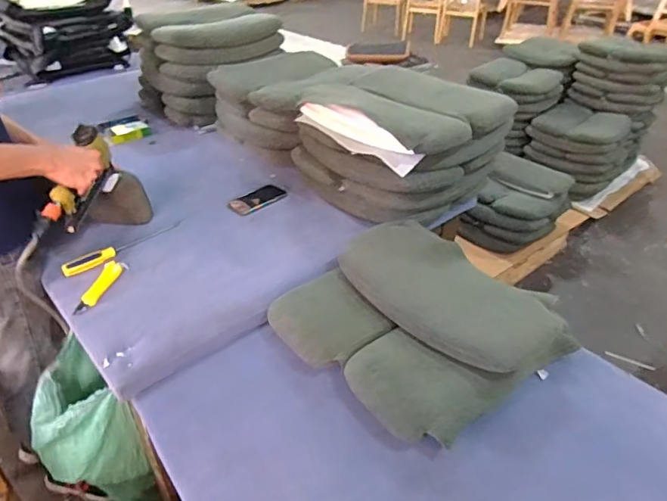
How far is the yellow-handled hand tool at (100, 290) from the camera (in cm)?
104.9
